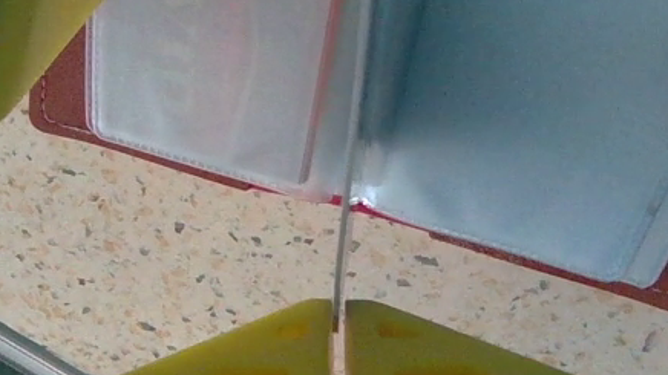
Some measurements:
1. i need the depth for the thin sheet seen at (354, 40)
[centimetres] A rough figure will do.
12 cm
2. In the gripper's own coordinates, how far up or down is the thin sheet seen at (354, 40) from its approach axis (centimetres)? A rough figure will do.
3 cm up
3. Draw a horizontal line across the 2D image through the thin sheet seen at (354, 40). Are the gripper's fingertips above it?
no
